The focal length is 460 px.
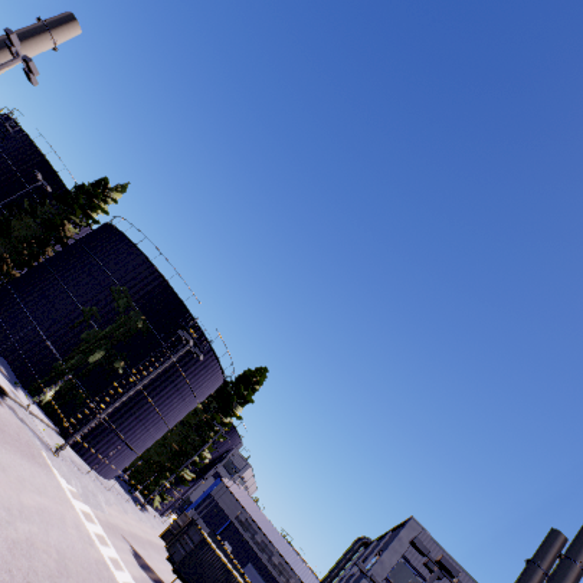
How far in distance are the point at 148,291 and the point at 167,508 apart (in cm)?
3159

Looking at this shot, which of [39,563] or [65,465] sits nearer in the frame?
[39,563]

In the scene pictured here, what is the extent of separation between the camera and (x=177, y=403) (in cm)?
3749

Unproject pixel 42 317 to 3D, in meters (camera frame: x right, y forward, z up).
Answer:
(-18.16, 32.13, -1.77)

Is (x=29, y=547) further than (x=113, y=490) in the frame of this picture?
No

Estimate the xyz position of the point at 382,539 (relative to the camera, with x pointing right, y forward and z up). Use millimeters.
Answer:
(7976, 45250, -22508)

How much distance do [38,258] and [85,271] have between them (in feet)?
21.7

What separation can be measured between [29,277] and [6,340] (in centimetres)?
617

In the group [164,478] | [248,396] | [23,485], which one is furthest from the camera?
[248,396]

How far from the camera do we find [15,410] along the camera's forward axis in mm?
24743

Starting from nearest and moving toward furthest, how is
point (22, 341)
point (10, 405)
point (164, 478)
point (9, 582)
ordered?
point (9, 582) < point (10, 405) < point (22, 341) < point (164, 478)

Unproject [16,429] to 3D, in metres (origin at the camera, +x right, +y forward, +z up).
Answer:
(-14.10, 22.94, -6.94)

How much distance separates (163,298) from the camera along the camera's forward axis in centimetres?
3467

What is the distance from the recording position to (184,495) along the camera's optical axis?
56.2 m

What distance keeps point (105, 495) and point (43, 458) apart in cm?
955

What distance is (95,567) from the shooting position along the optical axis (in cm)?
2016

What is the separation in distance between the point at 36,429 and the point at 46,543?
11.3 m

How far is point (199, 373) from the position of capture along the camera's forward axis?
37.5 metres

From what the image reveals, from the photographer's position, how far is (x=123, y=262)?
3482cm

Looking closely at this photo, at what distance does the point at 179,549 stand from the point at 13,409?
45.0 ft

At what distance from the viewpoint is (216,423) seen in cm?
4687

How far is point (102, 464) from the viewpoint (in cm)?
3458
